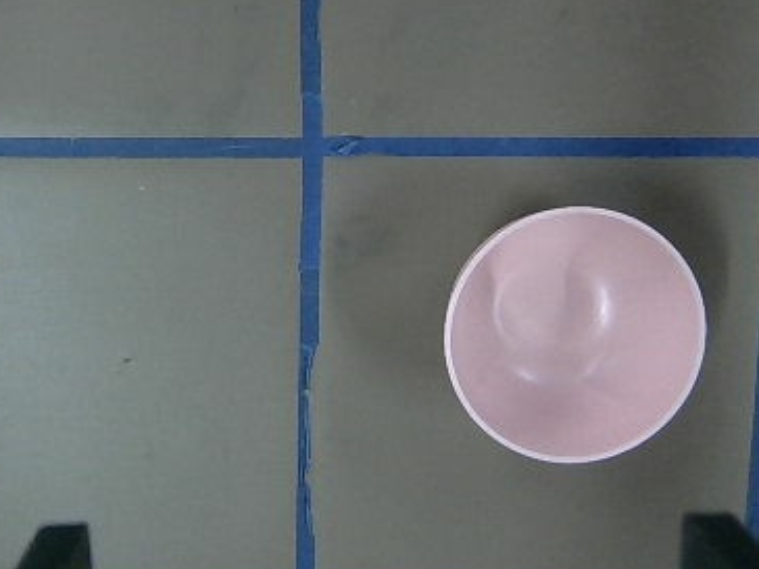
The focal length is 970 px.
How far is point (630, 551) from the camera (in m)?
0.52
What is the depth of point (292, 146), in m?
0.48
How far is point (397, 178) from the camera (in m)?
0.49
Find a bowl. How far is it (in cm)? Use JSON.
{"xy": [576, 326], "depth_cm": 49.4}
